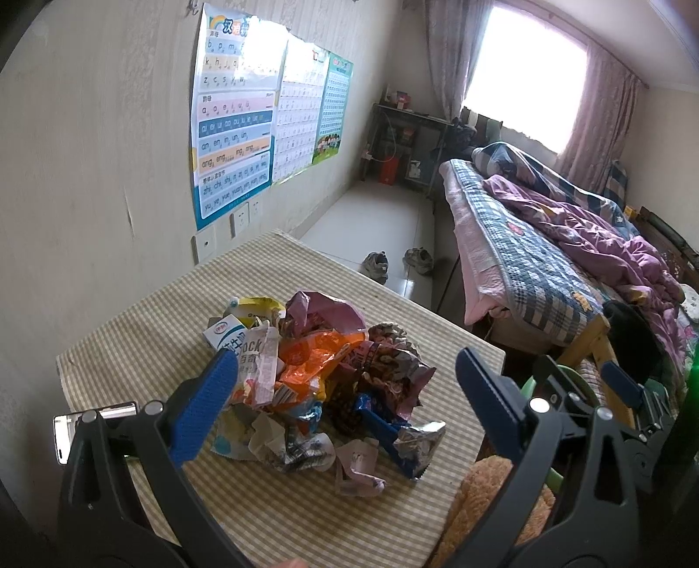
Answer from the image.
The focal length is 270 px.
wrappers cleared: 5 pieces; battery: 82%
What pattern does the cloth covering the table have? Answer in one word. Checkered
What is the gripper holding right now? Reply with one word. Nothing
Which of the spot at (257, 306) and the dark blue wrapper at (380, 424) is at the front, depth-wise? That would be the dark blue wrapper.
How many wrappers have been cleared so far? 5 pieces have been cleared so far.
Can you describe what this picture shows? Two grippers with blue pads reach over a table with a pile of crumpled wrappers, in a bedroom with posters on the wall, a messy bed and a bright curtained window.
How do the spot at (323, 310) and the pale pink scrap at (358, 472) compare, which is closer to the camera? The pale pink scrap.
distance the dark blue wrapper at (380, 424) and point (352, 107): 1758 mm
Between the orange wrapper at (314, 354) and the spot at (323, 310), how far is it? That's roughly 87 mm.
